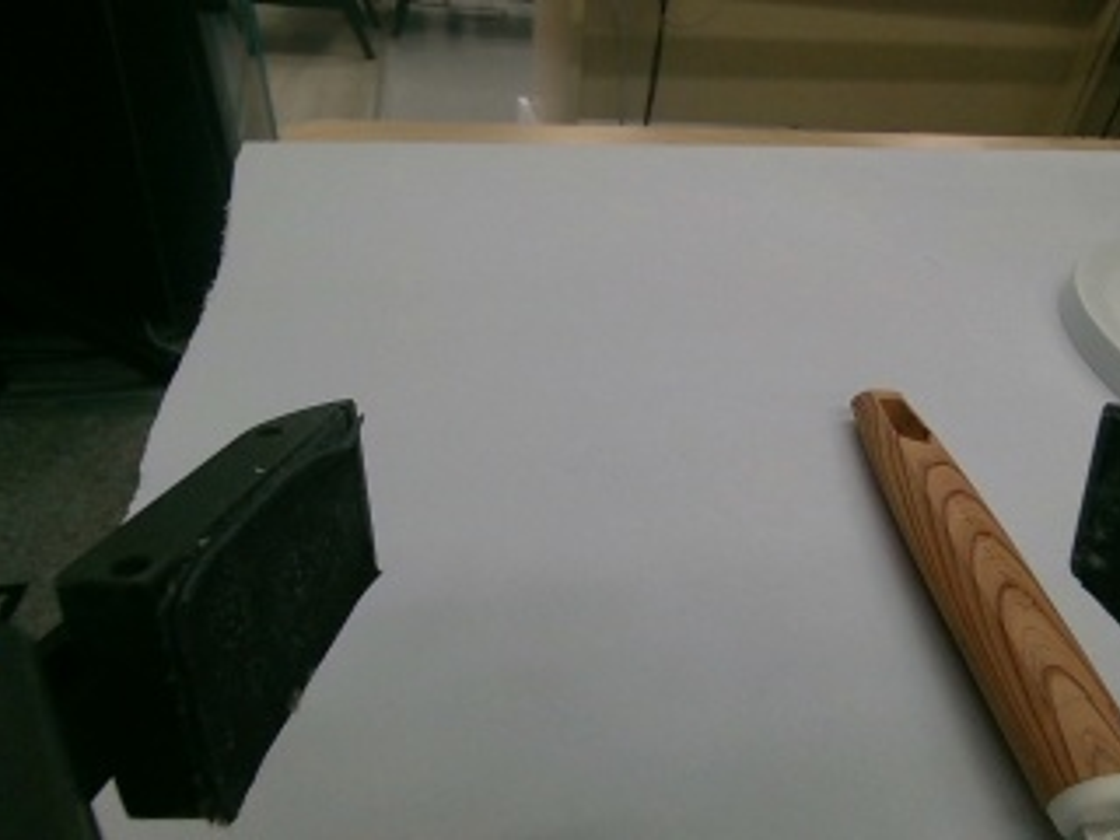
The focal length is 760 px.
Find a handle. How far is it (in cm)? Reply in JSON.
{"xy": [1100, 789], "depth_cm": 12.4}
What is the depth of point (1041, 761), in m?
0.131
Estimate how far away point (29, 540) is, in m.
0.974
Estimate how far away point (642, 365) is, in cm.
24.1
